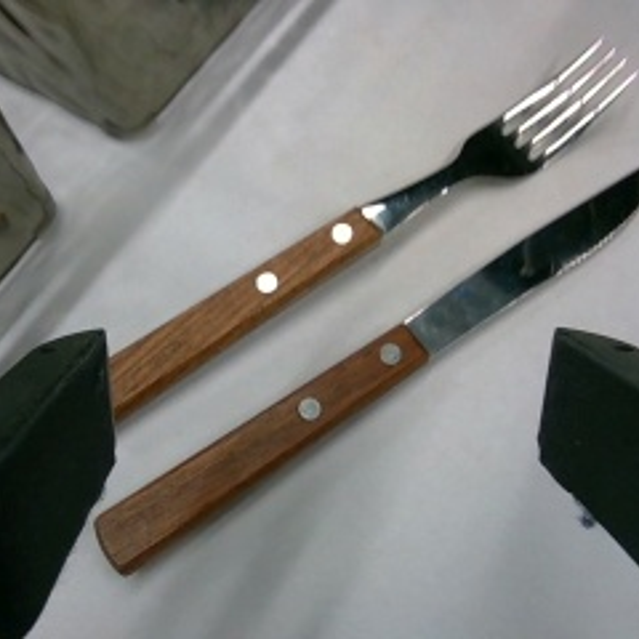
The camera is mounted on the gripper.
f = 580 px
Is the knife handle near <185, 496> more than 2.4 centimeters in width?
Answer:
Nope
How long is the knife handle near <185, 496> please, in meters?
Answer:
0.096 meters
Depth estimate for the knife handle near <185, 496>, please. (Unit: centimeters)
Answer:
14.6 centimeters
